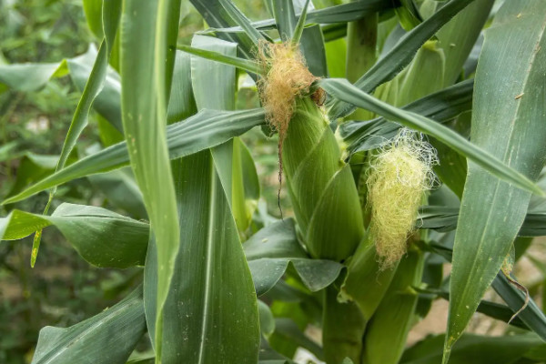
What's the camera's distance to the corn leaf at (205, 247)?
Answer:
94.5 centimetres
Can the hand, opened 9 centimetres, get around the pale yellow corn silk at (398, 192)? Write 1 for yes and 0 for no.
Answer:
1
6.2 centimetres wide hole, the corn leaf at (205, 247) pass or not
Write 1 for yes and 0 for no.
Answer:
0
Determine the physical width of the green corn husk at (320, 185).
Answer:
7.4 centimetres
